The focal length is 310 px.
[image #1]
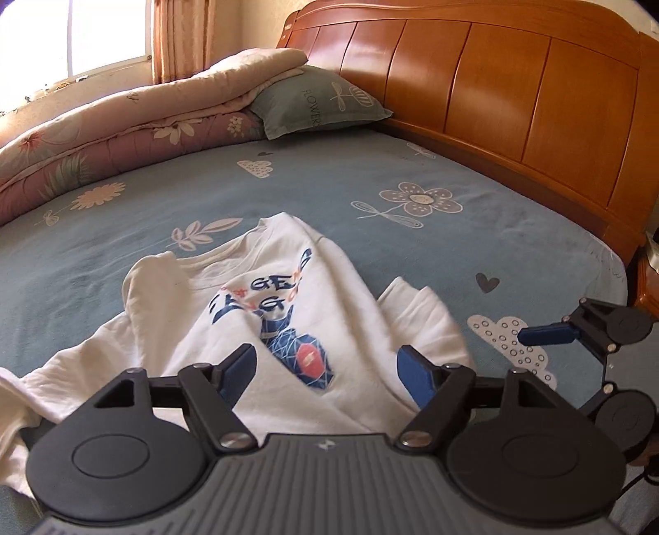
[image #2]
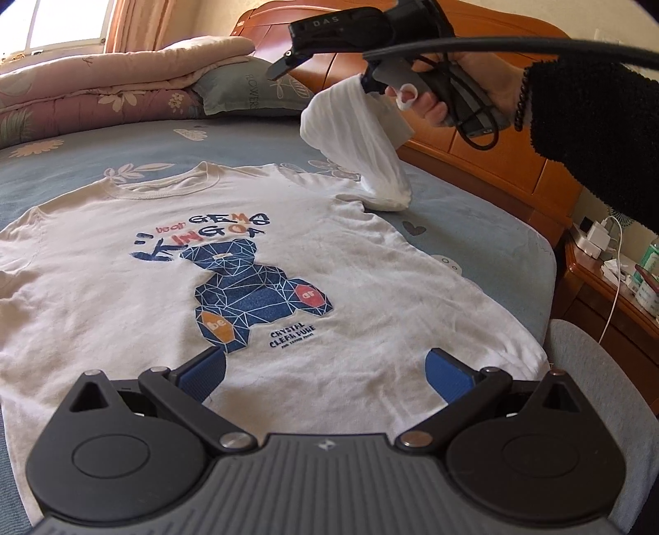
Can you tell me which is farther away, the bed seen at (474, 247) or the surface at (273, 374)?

bed seen at (474, 247)

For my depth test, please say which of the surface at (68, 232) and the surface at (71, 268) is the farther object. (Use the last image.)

surface at (68, 232)

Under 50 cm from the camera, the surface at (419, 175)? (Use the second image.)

No.

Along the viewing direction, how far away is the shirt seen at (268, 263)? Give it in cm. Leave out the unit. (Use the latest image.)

25.7

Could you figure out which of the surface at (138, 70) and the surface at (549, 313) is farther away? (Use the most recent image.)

surface at (138, 70)

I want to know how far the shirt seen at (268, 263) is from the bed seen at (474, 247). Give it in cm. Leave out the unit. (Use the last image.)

31.1

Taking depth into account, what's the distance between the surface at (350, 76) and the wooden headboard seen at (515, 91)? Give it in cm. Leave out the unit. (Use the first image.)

66.1

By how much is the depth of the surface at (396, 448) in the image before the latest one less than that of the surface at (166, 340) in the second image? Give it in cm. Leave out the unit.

10.1

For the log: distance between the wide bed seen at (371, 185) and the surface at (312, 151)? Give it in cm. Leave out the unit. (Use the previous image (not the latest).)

24.7

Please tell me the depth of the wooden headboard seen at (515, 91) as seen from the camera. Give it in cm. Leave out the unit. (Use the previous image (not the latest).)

57.3

